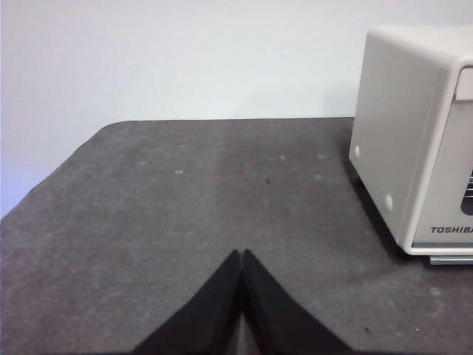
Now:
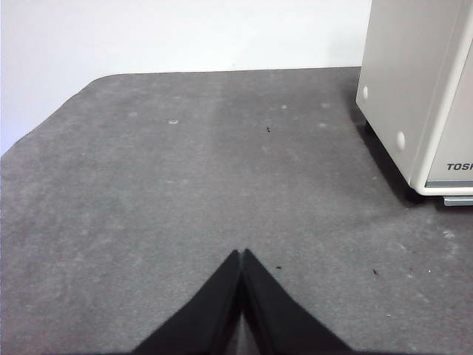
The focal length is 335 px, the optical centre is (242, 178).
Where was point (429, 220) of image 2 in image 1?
[417, 278]
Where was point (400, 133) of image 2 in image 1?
[388, 195]
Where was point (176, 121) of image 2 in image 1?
[181, 171]
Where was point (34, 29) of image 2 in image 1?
[50, 80]
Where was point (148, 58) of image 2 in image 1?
[156, 107]
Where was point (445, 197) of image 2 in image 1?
[430, 257]
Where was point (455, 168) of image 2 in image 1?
[438, 231]
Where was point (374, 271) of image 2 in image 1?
[366, 329]
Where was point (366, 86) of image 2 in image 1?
[357, 146]
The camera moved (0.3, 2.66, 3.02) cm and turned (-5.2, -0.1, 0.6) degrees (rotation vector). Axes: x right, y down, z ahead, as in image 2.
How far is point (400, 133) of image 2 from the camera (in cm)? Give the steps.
In image 1: (388, 195)
Lens distortion: small
Corrected for the turn = (388, 195) rotated by (5.2, 0.1, -0.6) degrees = (389, 163)
Shift in y = 163 - 133 = 30 px
Pixels from centre = 163 - 178 = -15 px
Depth = (focal length * move down - pixels from centre * move ahead) / shift = (335 * 2.66 - (-15) * 3.02) / 30 = (891.1 - (-45.3)) / 30 = 936.4 / 30 = 31.2 cm
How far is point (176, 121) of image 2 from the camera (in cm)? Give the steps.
In image 1: (181, 171)
Lens distortion: small
Corrected for the turn = (181, 171) rotated by (5.2, 0.1, -0.6) degrees = (181, 141)
Shift in y = 141 - 121 = 20 px
Pixels from centre = 141 - 178 = -37 px
Depth = (focal length * move down - pixels from centre * move ahead) / shift = (335 * 2.66 - (-37) * 3.02) / 20 = (891.1 - (-111.74)) / 20 = 1002.84 / 20 = 50.1 cm
